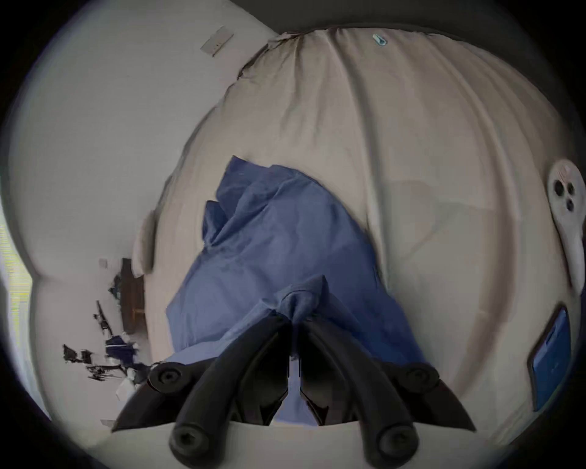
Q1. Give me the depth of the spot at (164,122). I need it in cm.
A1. 68.1 cm

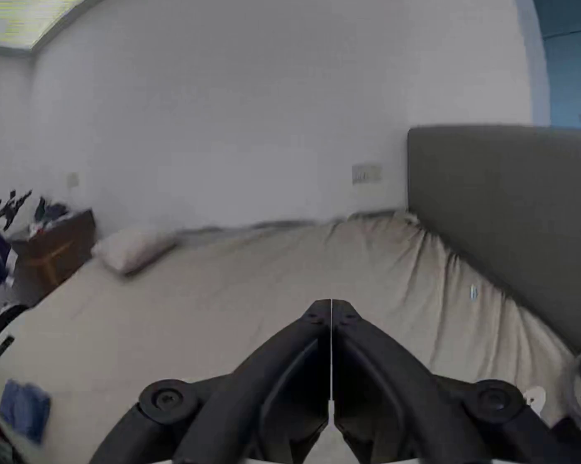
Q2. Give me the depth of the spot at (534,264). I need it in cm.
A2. 37.9 cm

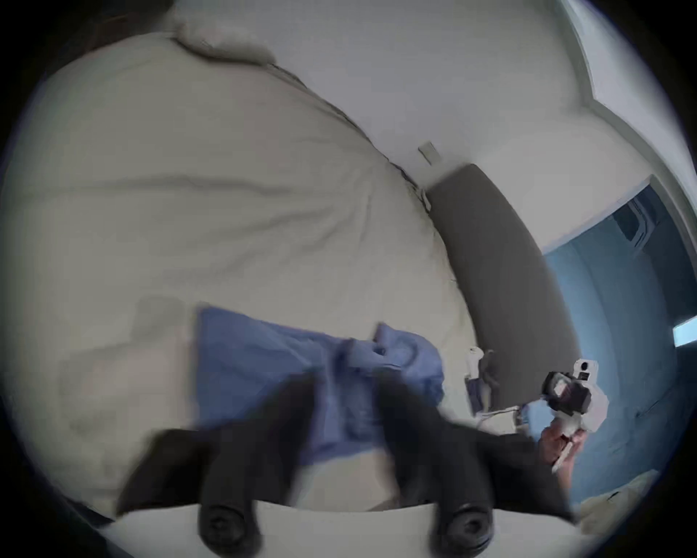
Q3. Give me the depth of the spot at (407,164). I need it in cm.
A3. 125.7 cm

